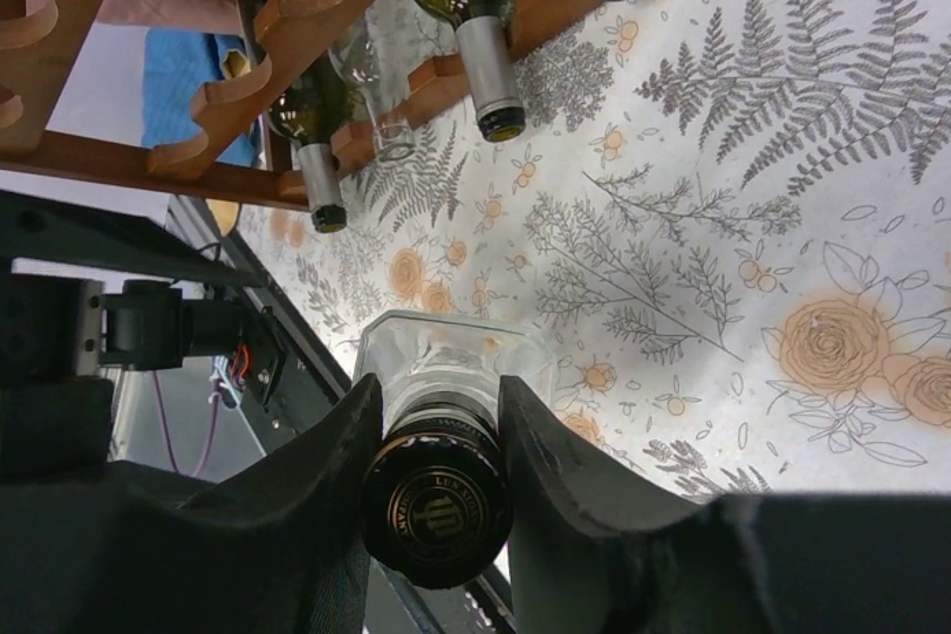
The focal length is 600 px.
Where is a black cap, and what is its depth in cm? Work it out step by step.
Position in the image: (502, 125)
Edges: (481, 131), (524, 117)
Span in the image = √((524 − 481)² + (131 − 117)²) = 45 px
True span ≈ 2.6 cm
Depth = focal length × true span ÷ span in the image = 600 × 2.6 ÷ 45 = 34.7 cm
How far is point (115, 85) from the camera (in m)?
0.732
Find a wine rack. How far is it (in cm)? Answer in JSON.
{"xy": [2, 139], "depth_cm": 37.2}
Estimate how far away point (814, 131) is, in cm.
26.2
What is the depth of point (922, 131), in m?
0.234
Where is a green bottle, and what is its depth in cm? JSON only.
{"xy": [467, 6], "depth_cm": 35.1}
